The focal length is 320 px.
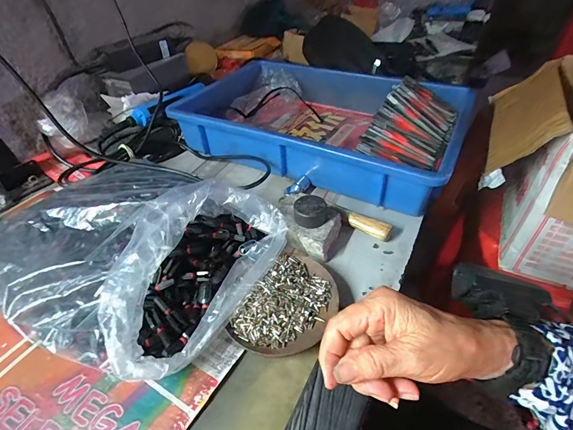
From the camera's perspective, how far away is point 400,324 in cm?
22.9

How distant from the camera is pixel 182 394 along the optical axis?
26.9 centimetres

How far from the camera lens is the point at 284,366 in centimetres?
28.5

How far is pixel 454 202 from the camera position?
1.23 m

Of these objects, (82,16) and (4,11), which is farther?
(82,16)

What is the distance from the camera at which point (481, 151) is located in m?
1.02

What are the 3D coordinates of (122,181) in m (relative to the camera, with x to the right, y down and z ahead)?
(-0.212, -0.044, 0.416)

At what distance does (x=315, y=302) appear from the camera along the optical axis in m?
0.32

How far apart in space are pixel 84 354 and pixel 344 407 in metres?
0.23

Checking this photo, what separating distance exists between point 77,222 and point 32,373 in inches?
5.87

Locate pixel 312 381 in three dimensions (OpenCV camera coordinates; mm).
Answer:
(21, 135, 261)

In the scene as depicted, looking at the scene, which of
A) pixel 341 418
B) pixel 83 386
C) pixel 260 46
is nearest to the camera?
pixel 341 418

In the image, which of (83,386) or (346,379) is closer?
(346,379)

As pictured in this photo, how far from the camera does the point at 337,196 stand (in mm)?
456

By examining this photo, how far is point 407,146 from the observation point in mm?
462

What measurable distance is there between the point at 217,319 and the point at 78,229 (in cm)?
19.5

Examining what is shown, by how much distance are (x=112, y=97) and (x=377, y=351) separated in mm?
622

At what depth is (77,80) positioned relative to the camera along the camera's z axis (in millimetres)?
590

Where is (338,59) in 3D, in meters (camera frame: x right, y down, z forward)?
(0.112, -0.338, 0.699)

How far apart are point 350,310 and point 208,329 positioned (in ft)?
0.42

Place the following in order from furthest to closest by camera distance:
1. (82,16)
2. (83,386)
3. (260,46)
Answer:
(260,46)
(82,16)
(83,386)

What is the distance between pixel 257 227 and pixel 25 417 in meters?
0.26

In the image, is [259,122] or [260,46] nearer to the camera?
[259,122]
